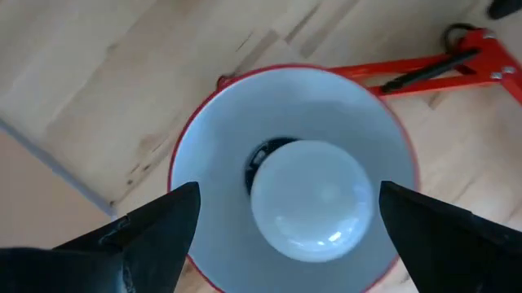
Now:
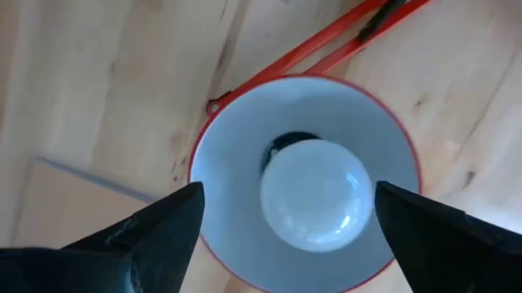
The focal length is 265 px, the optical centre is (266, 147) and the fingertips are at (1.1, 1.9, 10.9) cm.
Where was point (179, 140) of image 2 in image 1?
[149, 146]
